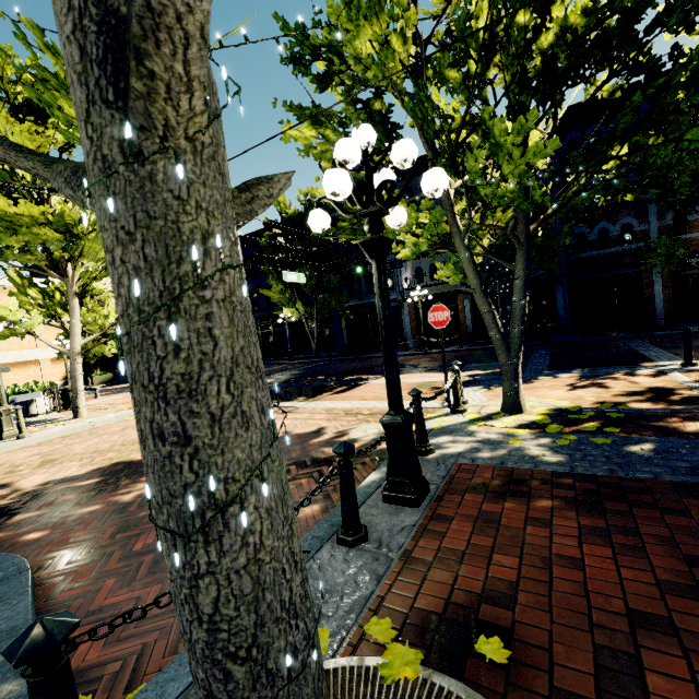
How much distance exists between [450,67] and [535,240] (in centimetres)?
307

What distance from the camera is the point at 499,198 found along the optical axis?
4.76 meters

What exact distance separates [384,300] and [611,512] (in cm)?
266

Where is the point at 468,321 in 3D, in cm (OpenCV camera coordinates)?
(754, -177, 2225)

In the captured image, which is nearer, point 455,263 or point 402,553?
point 402,553

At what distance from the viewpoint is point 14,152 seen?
1.27 metres

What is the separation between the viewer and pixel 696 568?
225 centimetres

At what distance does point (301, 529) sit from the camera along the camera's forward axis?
137 inches

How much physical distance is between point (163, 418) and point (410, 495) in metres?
3.09

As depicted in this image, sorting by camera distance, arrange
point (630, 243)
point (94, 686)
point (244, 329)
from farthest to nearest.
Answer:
point (630, 243)
point (94, 686)
point (244, 329)

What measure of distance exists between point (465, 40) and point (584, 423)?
217 inches

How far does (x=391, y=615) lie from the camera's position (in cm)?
218

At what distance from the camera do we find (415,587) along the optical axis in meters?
2.38

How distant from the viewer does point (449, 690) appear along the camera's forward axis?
65.6 inches

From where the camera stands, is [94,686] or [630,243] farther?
[630,243]

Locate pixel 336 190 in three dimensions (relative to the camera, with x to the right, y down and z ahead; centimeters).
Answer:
(-10, -127, 279)

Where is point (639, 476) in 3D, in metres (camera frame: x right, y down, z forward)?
(2.82, 1.24, 3.40)

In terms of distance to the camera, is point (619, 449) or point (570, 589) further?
point (619, 449)

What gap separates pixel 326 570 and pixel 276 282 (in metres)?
21.8

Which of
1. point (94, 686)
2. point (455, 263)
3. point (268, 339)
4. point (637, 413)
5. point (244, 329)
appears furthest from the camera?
point (268, 339)

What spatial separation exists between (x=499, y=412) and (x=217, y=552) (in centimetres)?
612

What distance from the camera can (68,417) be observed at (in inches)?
462

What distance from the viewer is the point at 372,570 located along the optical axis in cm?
256
